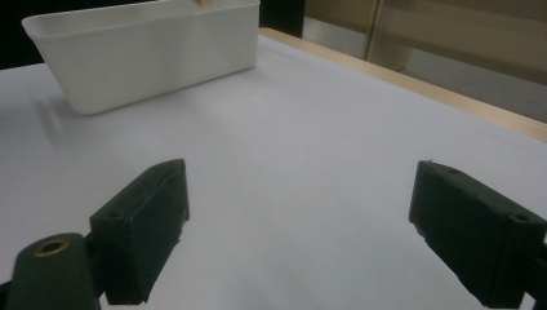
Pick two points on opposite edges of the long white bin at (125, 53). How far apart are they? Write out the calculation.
Actual size ≈ 25.8 cm
Edges: (49, 66), (256, 41)
Apparent size = √((256 − 49)² + (66 − 41)²) = 209 px
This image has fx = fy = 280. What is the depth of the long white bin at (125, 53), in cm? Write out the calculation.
Depth = focal length × actual size / apparent size = 280 × 25.8 / 209 = 34.6 cm
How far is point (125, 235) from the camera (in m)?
0.062
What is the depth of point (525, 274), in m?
0.065
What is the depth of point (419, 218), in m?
0.092
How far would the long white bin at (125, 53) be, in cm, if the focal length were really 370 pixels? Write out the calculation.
Depth = focal length × actual size / apparent size = 370 × 25.8 / 209 = 45.7 cm
